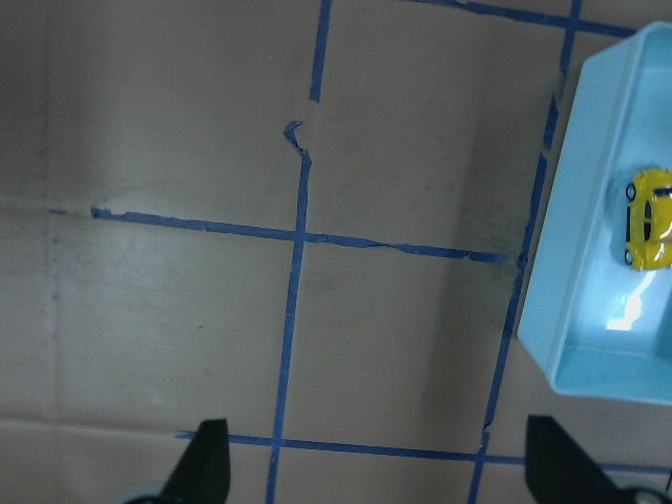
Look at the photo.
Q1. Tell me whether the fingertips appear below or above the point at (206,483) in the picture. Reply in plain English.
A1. In the picture, the fingertips are above the point at (206,483).

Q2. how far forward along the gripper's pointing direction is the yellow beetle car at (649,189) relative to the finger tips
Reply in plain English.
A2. Along the tool axis, the yellow beetle car at (649,189) sits beyond the tool tip by 31.9 centimeters.

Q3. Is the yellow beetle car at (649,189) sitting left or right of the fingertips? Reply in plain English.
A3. Compared with the jaws, the yellow beetle car at (649,189) is off to the right.

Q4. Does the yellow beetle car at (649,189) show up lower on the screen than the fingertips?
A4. No.

